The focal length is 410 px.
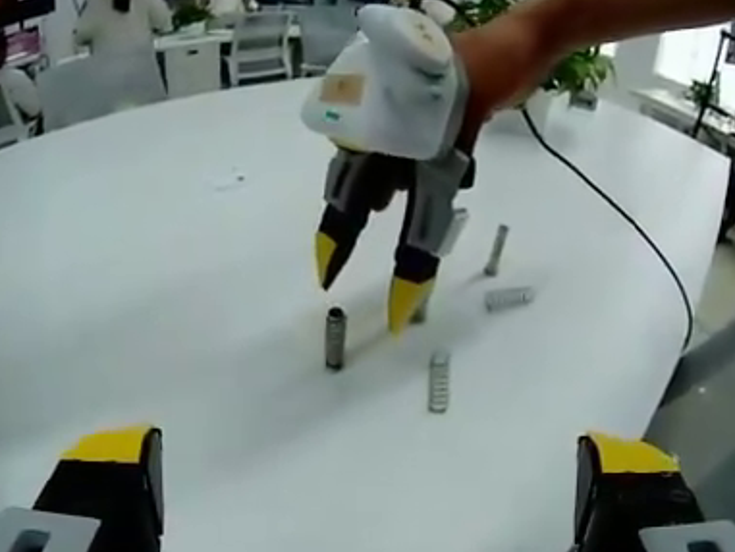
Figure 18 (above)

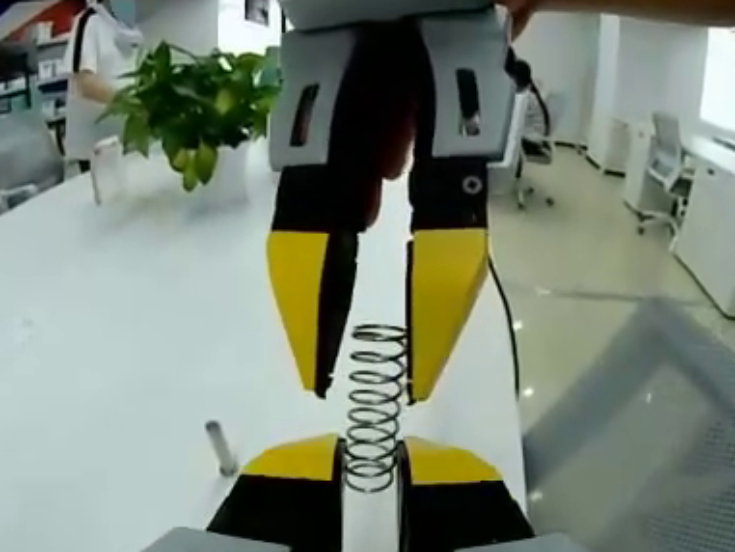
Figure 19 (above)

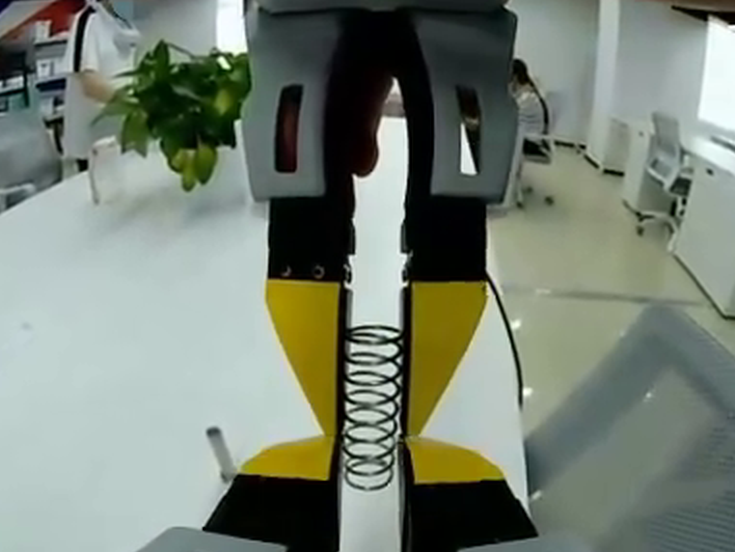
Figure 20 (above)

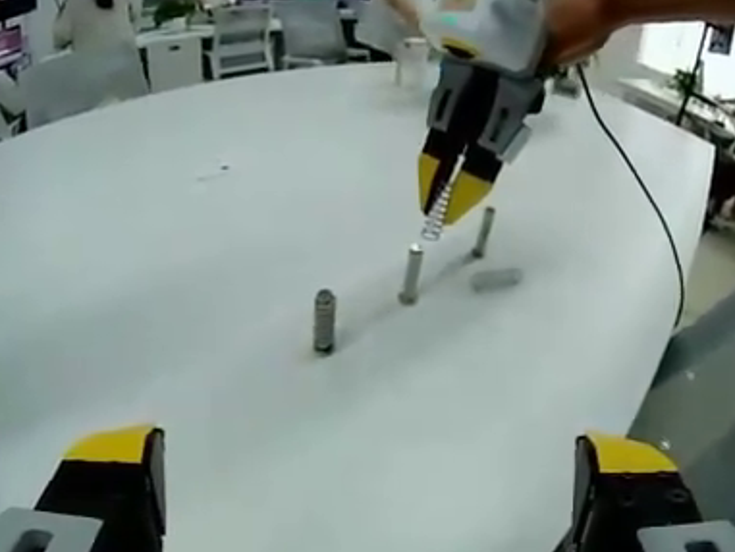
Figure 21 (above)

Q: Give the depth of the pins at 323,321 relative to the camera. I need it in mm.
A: 293 millimetres
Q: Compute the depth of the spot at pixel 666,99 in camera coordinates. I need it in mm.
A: 2398 millimetres
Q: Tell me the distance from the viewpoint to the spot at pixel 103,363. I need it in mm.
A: 278 millimetres
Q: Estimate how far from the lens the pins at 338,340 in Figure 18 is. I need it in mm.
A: 297 millimetres
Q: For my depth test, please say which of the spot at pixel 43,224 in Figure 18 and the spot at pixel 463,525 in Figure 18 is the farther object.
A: the spot at pixel 43,224 in Figure 18
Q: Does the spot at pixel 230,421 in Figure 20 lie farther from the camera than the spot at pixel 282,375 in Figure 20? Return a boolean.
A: false
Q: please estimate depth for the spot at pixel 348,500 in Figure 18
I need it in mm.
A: 233 millimetres
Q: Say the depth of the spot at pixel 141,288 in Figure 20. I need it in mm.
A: 506 millimetres
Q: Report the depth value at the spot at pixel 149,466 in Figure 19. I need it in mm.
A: 276 millimetres
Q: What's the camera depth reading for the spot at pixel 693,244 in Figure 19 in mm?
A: 2005 millimetres
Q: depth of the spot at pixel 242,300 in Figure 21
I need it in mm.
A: 355 millimetres
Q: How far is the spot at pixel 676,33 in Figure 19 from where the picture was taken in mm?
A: 3015 millimetres
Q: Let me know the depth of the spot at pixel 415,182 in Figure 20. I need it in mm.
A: 110 millimetres
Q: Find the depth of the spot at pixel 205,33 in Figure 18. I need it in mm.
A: 2790 millimetres
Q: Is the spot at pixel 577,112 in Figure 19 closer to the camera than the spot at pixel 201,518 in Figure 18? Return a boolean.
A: false
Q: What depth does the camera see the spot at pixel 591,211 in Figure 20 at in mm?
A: 2992 millimetres
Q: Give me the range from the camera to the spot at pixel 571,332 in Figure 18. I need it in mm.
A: 365 millimetres
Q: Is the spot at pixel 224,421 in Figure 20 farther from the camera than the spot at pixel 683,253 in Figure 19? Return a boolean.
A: false
